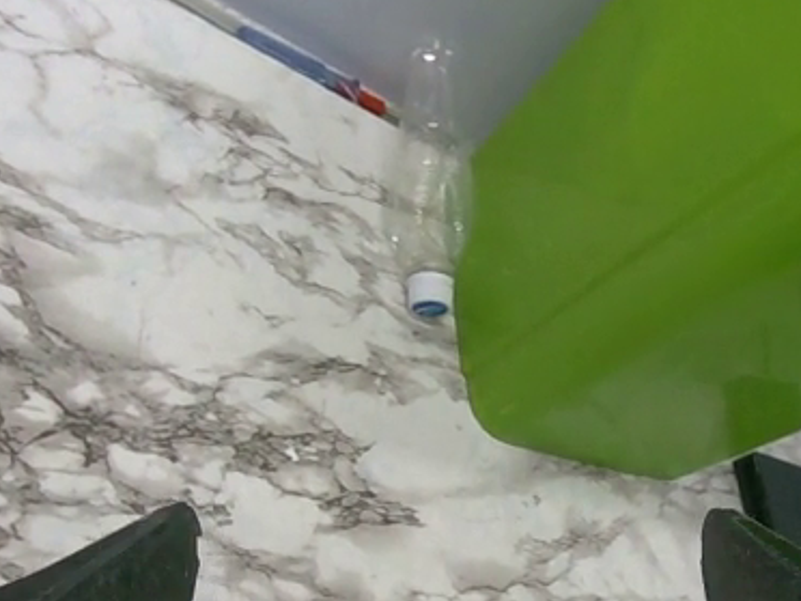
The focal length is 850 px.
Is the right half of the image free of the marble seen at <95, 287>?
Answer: yes
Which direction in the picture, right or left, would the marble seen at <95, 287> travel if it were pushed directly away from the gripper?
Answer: left
